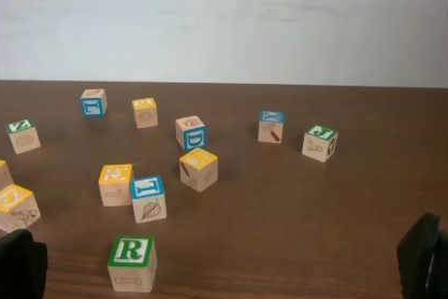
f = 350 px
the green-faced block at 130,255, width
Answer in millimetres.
About 30 mm across.
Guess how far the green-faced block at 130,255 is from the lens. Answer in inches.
10.5 in.
